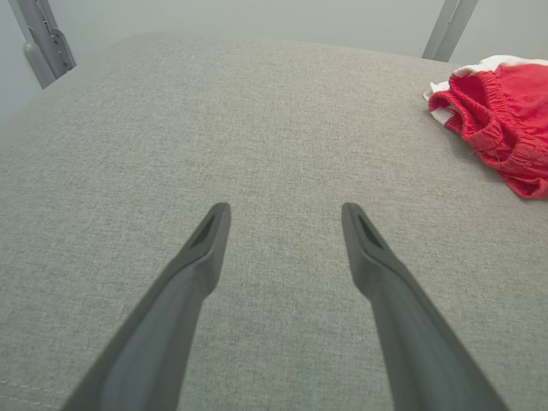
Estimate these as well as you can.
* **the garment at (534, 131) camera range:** 21.0 cm
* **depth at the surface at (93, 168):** 20.5 cm
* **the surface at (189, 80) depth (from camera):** 29.2 cm
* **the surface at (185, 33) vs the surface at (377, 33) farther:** The surface at (377, 33)
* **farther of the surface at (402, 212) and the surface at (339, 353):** The surface at (402, 212)
